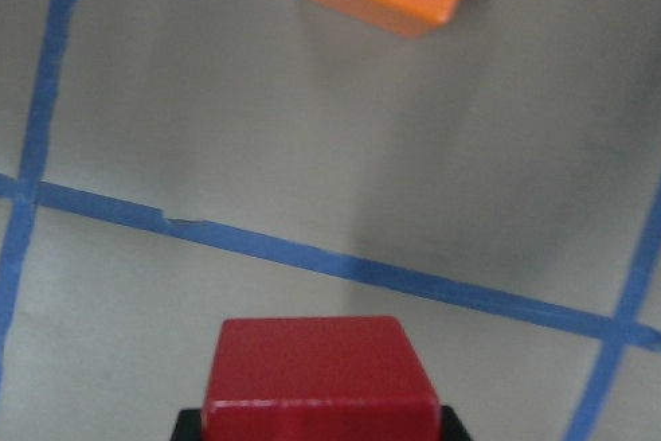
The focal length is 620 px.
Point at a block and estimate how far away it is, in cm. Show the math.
Position in the image: (323, 410)
Endpoints: (203, 428), (438, 428)
Apparent size = 438 - 203 = 235 px
True size ≈ 5.0 cm
Depth = focal length * true size / apparent size = 620 * 5.0 / 235 = 13.2 cm
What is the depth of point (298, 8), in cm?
23.2
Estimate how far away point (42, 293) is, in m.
0.257
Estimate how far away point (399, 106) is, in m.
0.238
